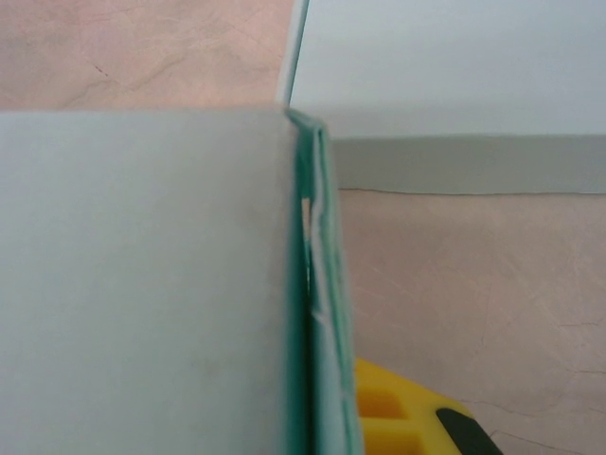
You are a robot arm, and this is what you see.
Operator: Less than 29 centimetres between the lens and the point at (x=570, y=411)?
Robot: yes
Operator: Give the depth of the point at (x=38, y=79) relative to the camera. (Unit: centimetres) A rough figure will do.
Robot: around 28 centimetres
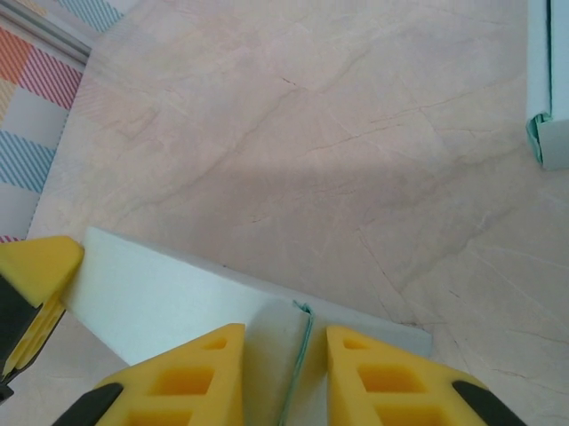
Operator: Less than 54 centimetres between the lens and the point at (x=336, y=71)?
Robot: yes
Operator: Give the depth of the point at (x=370, y=169) relative to the camera. (Unit: centimetres) A rough figure will do.
Robot: around 20 centimetres
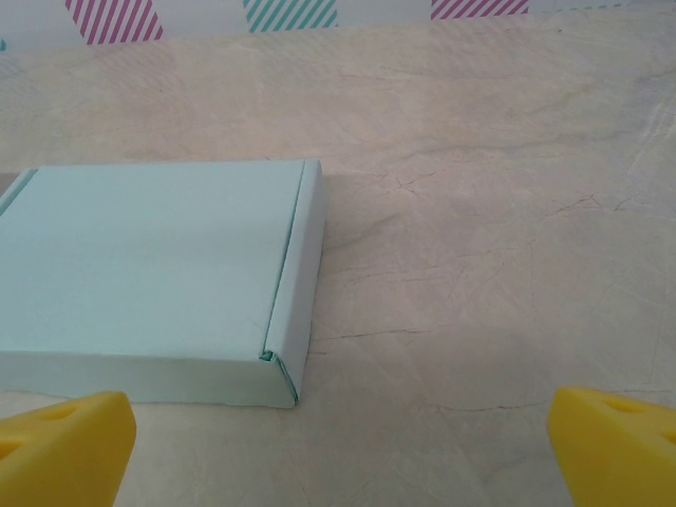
Operator: Less than 7 centimetres between the lens and the point at (x=241, y=368)?
Robot: no
Operator: Give the depth of the point at (x=443, y=154) relative to the camera. (Unit: centimetres) A rough figure will do.
Robot: around 25 centimetres
